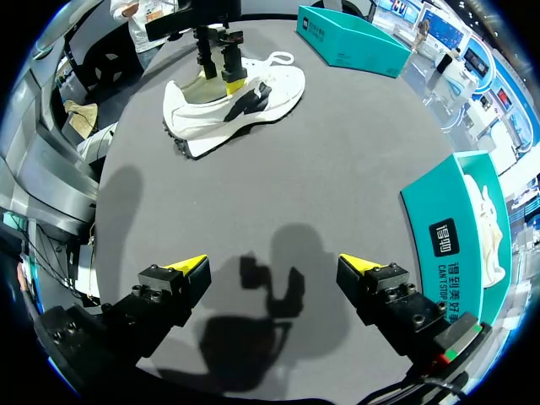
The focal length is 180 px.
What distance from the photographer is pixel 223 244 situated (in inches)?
9.26

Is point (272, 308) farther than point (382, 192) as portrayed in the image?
No

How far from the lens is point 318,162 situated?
28.7cm

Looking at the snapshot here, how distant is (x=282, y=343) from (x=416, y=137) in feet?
1.710

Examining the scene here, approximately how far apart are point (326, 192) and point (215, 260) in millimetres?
192

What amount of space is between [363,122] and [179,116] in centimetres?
35.3

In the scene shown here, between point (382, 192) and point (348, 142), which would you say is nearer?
point (382, 192)

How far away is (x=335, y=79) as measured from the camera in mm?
385

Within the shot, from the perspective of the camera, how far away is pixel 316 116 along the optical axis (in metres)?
0.326

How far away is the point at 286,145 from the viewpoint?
0.296 m

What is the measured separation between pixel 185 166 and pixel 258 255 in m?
0.189

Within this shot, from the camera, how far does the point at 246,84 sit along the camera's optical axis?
230 mm

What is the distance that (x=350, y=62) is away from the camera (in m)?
0.397

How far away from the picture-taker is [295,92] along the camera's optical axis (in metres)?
0.302

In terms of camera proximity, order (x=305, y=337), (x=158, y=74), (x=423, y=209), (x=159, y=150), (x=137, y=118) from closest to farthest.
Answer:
(x=305, y=337), (x=423, y=209), (x=159, y=150), (x=137, y=118), (x=158, y=74)

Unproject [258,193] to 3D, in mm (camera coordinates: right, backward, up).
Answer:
(-23, -264, 2)

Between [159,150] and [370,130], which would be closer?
[159,150]

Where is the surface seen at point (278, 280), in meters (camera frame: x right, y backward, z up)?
(0.006, -0.221, -0.115)

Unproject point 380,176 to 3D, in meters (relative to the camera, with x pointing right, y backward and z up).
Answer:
(0.196, -0.284, 0.033)

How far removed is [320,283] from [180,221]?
221 mm

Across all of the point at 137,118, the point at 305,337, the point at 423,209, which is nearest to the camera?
the point at 305,337

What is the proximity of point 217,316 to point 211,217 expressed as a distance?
0.146 metres

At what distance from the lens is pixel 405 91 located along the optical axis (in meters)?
0.415
